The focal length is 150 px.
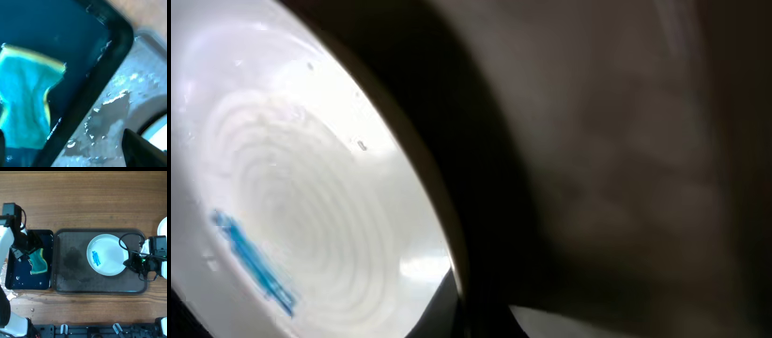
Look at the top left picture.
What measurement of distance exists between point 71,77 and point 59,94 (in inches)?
1.09

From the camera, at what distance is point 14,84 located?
0.469 feet

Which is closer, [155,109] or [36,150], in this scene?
[36,150]

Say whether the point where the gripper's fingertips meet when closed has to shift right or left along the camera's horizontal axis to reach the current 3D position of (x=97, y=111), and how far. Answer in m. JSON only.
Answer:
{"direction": "right", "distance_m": 0.037}

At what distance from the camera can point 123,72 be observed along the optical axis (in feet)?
0.781

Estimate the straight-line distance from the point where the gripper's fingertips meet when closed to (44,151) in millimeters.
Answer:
152

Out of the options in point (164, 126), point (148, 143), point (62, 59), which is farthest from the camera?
point (164, 126)

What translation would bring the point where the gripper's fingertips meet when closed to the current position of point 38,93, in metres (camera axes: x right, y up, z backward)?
(-0.034, 0.023, -0.062)

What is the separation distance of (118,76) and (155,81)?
0.082 metres

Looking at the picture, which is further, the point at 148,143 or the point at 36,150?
the point at 36,150

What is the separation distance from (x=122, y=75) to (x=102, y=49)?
61 millimetres

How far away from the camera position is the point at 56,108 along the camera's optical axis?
0.208 metres

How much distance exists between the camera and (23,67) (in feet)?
0.455

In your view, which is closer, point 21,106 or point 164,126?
point 21,106

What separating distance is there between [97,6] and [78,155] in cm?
24.6

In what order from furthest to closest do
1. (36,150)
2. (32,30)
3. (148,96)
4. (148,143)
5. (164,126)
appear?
(164,126) → (148,96) → (36,150) → (32,30) → (148,143)

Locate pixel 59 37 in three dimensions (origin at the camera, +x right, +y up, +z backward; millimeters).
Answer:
(-28, 52, -170)

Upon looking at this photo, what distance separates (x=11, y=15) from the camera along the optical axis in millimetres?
140

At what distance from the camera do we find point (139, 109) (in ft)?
0.959

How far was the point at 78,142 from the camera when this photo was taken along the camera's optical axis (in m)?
0.263

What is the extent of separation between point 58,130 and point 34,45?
0.124 metres

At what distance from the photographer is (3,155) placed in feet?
0.290

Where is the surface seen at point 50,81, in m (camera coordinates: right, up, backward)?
(-0.035, 0.003, -0.155)

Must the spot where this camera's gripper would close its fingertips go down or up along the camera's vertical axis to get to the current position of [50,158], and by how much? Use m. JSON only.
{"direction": "down", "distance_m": 0.073}

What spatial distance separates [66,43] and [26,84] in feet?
0.223

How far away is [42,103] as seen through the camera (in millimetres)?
164

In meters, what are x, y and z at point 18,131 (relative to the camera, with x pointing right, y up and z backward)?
(-0.075, -0.056, -0.167)
